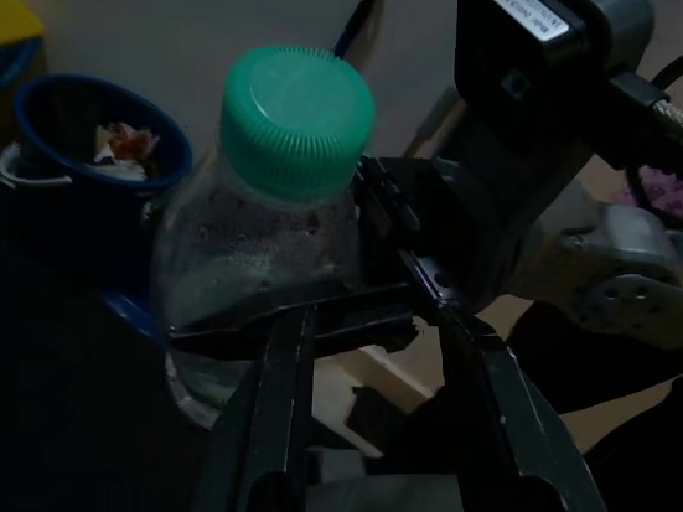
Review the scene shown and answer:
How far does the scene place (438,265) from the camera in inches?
7.02

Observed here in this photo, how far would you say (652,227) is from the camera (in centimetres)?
22.7

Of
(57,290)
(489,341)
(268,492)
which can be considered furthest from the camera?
(57,290)

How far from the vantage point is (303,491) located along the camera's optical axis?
72 millimetres

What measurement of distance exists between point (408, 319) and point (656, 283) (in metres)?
0.14

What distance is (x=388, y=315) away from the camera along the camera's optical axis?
156mm

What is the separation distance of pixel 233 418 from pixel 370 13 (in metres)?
0.88

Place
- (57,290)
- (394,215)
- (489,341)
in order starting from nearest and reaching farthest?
1. (489,341)
2. (394,215)
3. (57,290)

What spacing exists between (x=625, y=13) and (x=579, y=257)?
0.375ft

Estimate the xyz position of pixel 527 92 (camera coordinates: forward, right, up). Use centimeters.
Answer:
(13.9, 5.2, 4.5)

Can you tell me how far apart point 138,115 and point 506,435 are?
103.9 cm

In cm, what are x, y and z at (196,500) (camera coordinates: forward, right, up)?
(6.5, -1.9, -3.2)

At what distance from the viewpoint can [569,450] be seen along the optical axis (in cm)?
7.1

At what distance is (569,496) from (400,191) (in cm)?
13.0

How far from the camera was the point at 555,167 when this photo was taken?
15.7cm

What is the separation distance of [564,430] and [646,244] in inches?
7.04

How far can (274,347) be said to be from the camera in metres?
0.09

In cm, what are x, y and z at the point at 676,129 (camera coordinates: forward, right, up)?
(12.9, 8.7, 3.3)

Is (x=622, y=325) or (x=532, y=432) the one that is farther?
(x=622, y=325)

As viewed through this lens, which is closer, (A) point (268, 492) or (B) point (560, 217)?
(A) point (268, 492)

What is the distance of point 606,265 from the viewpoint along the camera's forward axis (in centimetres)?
21.9

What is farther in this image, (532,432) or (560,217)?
(560,217)

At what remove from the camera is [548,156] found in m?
0.15
